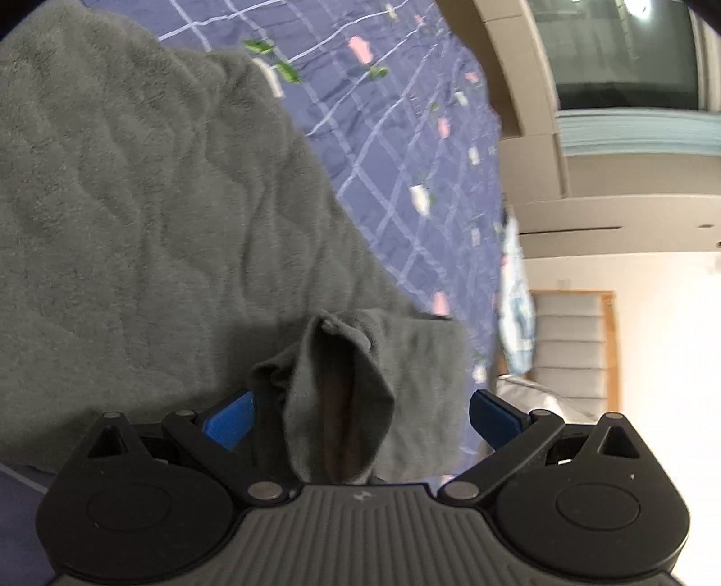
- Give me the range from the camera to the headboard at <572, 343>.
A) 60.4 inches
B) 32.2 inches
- A
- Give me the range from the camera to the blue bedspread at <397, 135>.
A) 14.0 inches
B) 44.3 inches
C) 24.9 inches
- A
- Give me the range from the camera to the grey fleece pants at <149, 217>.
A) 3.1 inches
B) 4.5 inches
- B
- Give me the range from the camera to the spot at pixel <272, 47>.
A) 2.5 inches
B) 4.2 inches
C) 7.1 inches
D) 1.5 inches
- C
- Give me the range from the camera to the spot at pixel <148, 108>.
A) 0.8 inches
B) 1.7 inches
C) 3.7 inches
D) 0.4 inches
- C
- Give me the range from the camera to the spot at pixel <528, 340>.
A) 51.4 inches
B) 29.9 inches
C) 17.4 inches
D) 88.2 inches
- A
